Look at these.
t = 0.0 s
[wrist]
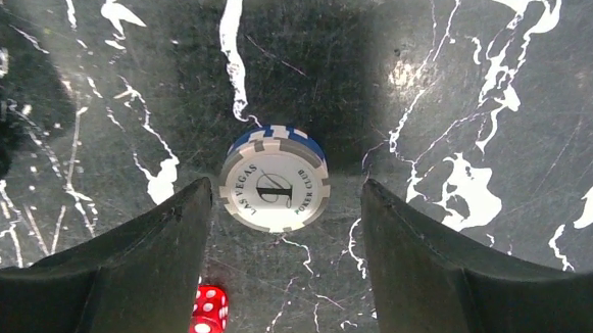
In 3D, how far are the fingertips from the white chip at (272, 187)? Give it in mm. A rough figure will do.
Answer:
8 mm.
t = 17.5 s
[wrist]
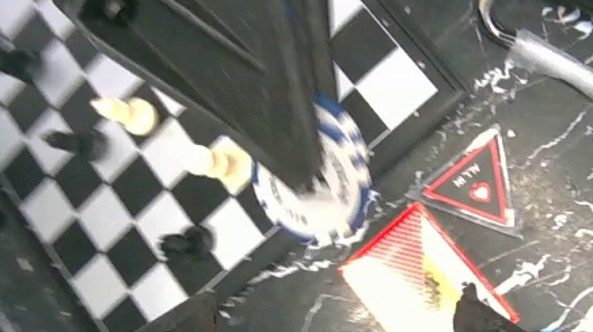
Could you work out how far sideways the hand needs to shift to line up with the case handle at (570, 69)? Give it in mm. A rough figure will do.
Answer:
135 mm right.
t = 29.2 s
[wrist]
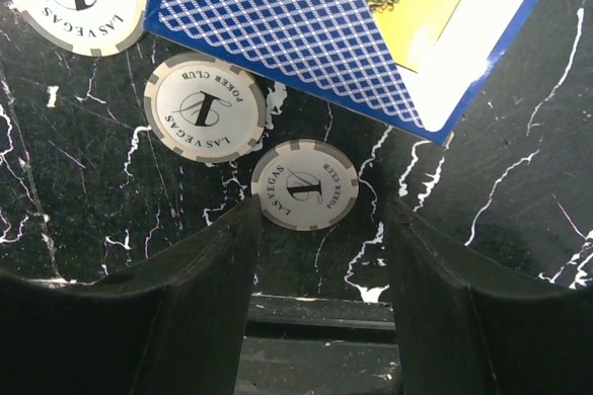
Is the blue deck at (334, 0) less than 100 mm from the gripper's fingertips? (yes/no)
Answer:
Yes.
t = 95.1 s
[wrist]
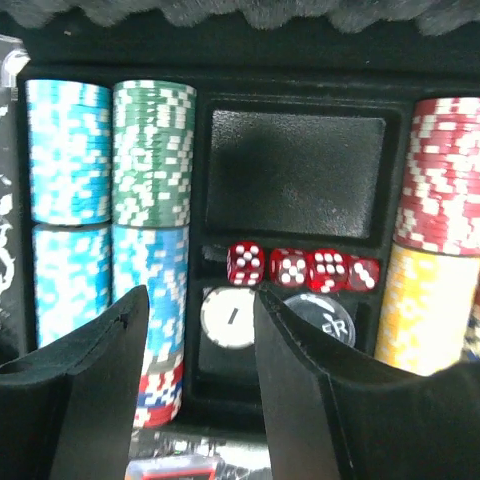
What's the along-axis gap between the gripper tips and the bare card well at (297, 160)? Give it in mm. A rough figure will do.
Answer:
90 mm.
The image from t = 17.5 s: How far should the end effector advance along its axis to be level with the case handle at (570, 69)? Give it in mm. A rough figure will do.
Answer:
189 mm.
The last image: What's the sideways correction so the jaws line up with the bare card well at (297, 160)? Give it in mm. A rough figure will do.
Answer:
52 mm right.
